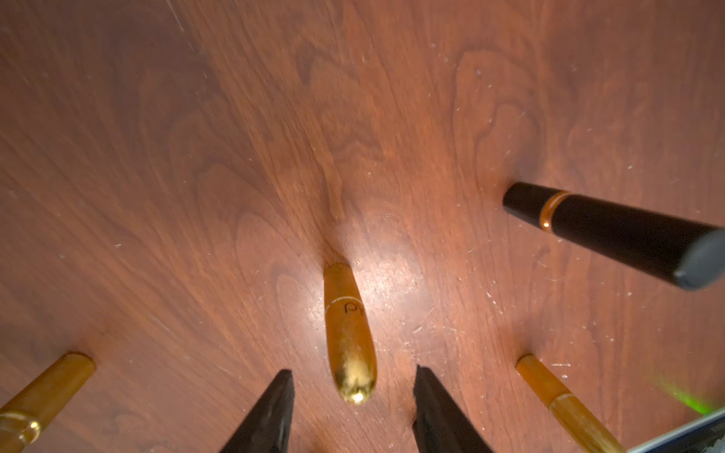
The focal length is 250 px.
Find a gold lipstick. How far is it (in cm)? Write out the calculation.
Position in the image: (349, 333)
Edge pixels: (326, 336), (370, 329)
Span in the image = √((370 - 326)² + (336 - 329)²) = 45 px
Physical span ≈ 1.8 cm
Depth = focal length · physical span / span in the image = 250 · 1.8 / 45 = 10.0 cm
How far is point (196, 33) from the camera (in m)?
0.106
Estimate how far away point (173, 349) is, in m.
0.153
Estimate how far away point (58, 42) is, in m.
0.100
